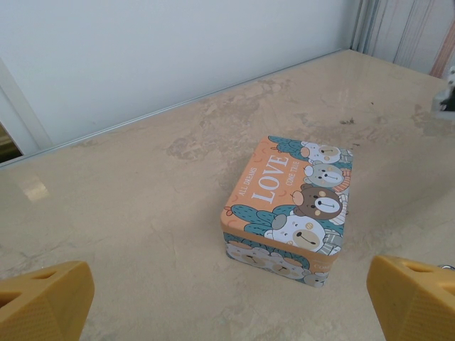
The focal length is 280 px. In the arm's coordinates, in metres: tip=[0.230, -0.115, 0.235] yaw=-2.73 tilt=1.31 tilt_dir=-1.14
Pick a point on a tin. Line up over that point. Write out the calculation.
Tin: pixel (288, 202)
Going straight down, the gripper lands: below the image
Gap right in the image ~ 0.055 m
Gap up in the image ~ 0.167 m
Image right, in the arm's axes = (cos(yaw), sin(yaw)) = (cos(-2.73), sin(-2.73)) = (-0.916, -0.400)
Image up, in the arm's axes = (-sin(yaw), cos(yaw)) = (0.400, -0.916)
Move = gap right * image right + gap up * image up = 0.055 * (-0.916, -0.400) + 0.167 * (0.400, -0.916) = (0.016, -0.175) m
Target = tip + move = (0.230, -0.115) + (0.016, -0.175) = (0.246, -0.290) m
Distance to move = sqrt(0.016**2 + (-0.175)**2) = 0.176 m
Lined up before the move (within 0.02 m)? 0.176 >= 0.02, so no
